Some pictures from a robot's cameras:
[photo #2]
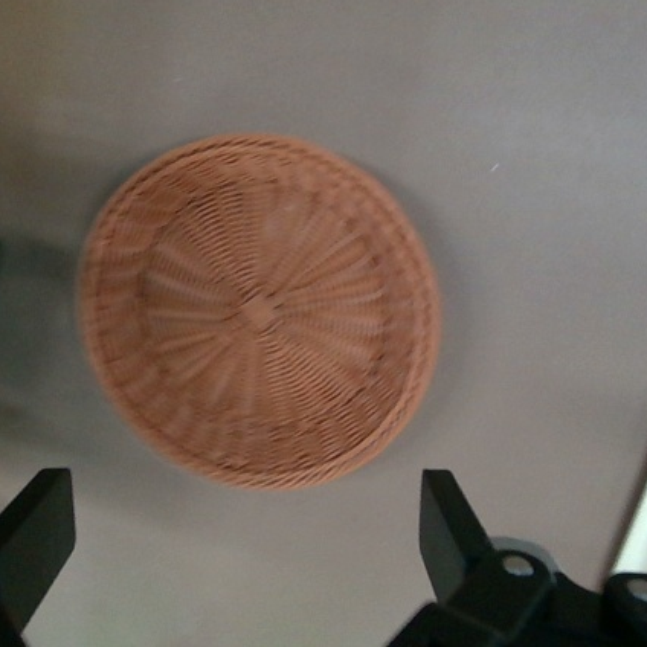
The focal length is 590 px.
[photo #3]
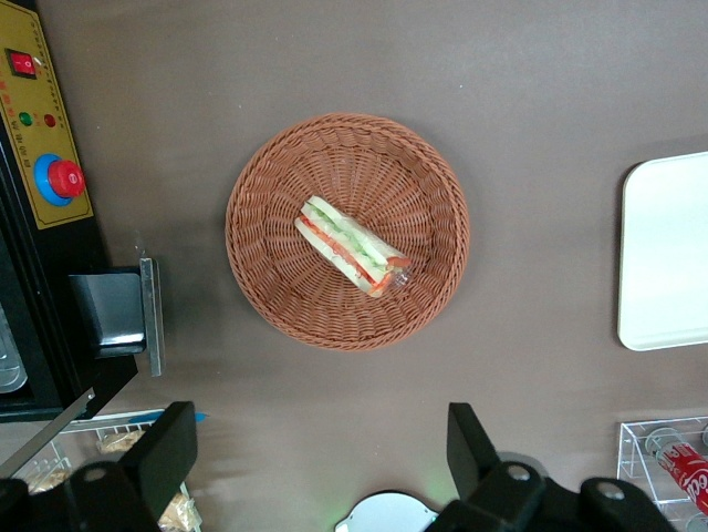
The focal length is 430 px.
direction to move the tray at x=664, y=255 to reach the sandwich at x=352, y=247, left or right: left
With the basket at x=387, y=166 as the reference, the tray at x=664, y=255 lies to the right in the picture.
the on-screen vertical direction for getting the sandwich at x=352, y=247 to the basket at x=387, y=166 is up
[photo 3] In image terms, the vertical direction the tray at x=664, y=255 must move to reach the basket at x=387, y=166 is up.
